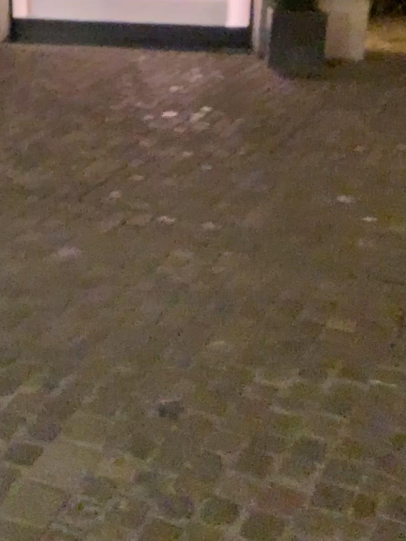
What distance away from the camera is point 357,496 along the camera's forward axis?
215 centimetres

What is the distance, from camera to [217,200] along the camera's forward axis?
13.8 ft

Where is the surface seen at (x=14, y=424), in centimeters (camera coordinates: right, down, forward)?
(-51, 41, 236)

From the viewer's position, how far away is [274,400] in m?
2.53

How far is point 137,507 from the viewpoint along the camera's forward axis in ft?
6.82

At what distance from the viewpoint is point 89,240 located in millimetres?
3647

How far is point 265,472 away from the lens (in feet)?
7.29

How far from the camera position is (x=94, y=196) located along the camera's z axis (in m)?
4.19

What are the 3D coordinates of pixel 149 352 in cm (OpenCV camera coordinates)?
(-17, 26, 277)

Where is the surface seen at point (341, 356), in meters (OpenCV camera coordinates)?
(0.44, 0.27, 2.81)

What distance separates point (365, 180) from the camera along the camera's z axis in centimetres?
453

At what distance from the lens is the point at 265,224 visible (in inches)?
155
